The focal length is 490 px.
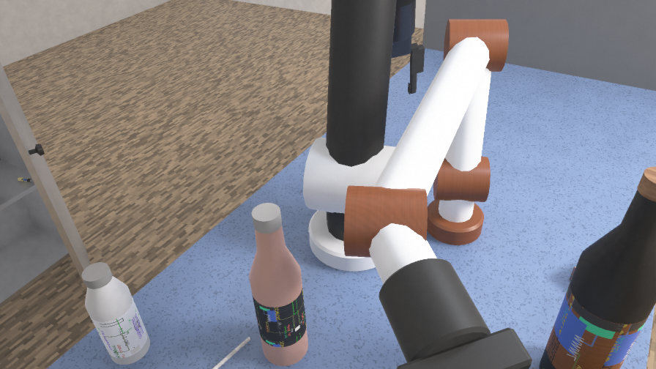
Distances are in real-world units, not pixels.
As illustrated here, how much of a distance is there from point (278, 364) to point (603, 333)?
1.223 feet

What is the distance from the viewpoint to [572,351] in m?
0.534

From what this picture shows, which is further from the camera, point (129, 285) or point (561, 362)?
point (129, 285)

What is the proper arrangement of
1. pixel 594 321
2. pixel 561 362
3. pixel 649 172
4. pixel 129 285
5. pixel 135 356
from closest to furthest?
pixel 649 172 < pixel 594 321 < pixel 561 362 < pixel 135 356 < pixel 129 285

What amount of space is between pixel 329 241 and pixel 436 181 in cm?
18.8

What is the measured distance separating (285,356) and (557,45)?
41.66 inches

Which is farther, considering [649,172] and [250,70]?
[250,70]

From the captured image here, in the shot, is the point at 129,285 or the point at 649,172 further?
the point at 129,285

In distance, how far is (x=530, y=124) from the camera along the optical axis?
1.082m

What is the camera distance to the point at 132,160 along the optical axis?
2121 millimetres

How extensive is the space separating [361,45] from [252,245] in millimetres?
372

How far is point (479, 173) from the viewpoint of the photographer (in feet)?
2.384

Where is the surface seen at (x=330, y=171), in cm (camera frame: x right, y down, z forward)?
(0.4, -1.8, 68.7)

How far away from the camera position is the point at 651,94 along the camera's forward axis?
117.2 centimetres

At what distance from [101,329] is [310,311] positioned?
26.9cm

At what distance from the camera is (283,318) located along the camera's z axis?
1.882ft

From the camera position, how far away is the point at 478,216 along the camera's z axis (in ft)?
2.598

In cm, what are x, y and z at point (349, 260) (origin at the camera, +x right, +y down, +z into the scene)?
(3.2, 11.3, 73.5)

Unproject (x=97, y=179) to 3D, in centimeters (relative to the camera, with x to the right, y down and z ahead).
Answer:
(-94.2, -2.2, 202.1)

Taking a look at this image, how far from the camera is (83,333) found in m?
1.410

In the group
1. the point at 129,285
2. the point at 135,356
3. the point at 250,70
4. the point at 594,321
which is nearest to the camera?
the point at 594,321

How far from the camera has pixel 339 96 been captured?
2.143ft

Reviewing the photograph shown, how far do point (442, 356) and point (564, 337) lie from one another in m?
0.240
